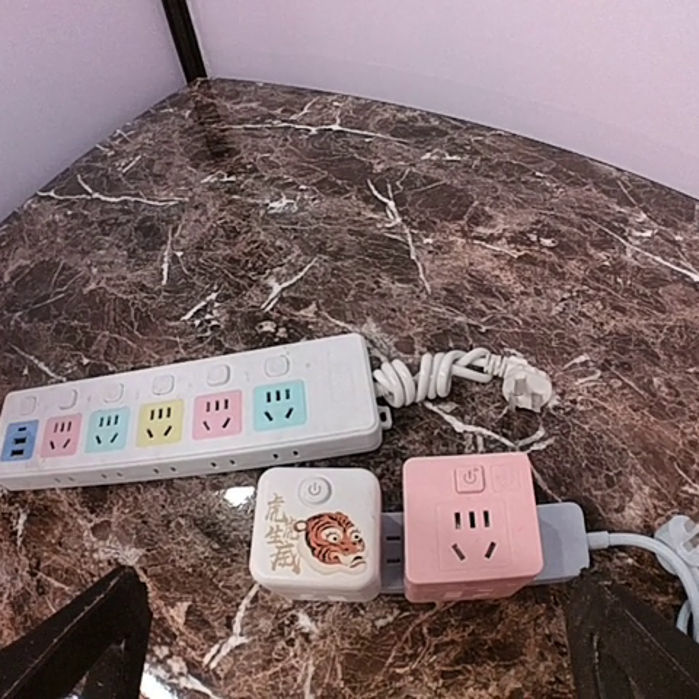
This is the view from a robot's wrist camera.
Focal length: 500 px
Input: A person stands opposite the camera, facing it. Is 'reach right from the white cube at (316, 549)' the right advice for getting the pink cube at (471, 510)?
A: yes B: no
Output: B: no
Input: Would the white power strip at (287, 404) survive a crop that discards everything to the right of the gripper?
A: no B: yes
Output: B: yes
Input: Viewing the camera frame correctly, on which side of the gripper is the white power strip, right or left?
A: right B: left
Output: B: left
Input: From the camera's view, which side of the plug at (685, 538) should I push, right or left, to slide it away from the white cube at (316, 549)?
A: right B: left
Output: B: left
Input: To bring the plug within the gripper's grasp, should the gripper travel toward the camera image's right side?
A: no B: yes
Output: B: yes
Input: Counting pixel rows from the top of the image, which of the white cube at (316, 549) or the white power strip has the lower row index?
A: the white cube B: the white power strip
Output: B: the white power strip
